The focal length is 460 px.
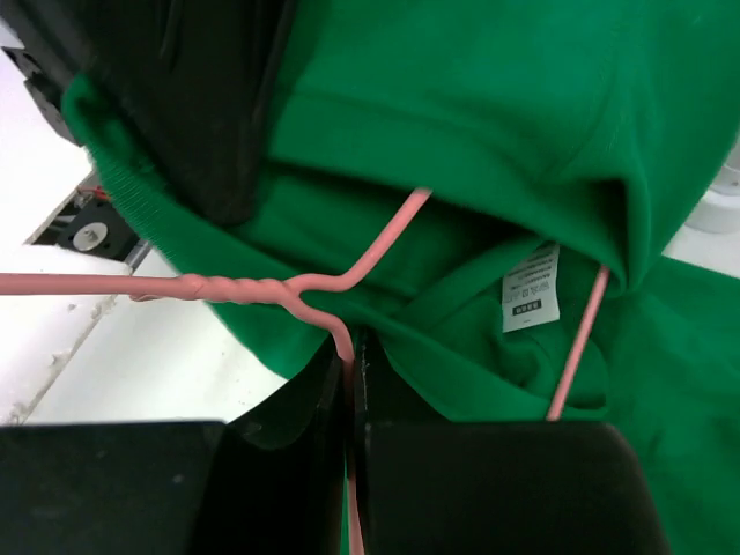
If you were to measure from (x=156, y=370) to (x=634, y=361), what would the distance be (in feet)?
0.982

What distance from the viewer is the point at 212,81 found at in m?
0.090

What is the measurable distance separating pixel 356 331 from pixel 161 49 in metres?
0.083

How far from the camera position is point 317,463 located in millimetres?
59

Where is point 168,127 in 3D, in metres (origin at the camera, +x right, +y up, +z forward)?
(-0.040, 0.030, 0.089)

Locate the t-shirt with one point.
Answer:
(486,104)

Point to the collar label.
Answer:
(532, 287)

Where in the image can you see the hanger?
[243,287]

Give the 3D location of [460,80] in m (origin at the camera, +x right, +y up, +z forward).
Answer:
(0.022, 0.049, 0.111)

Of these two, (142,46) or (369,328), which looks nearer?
(142,46)

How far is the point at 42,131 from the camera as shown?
0.517 meters

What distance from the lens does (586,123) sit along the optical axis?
11.7 cm

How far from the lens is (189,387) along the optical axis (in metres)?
0.308

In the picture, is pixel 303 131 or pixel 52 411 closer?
pixel 303 131

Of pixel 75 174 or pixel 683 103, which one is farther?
pixel 75 174

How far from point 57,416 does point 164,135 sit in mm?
305

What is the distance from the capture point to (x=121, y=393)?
31.3 cm

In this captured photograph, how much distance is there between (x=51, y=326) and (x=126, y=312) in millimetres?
60

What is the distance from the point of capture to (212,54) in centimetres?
8.8

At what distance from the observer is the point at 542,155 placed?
0.398 ft
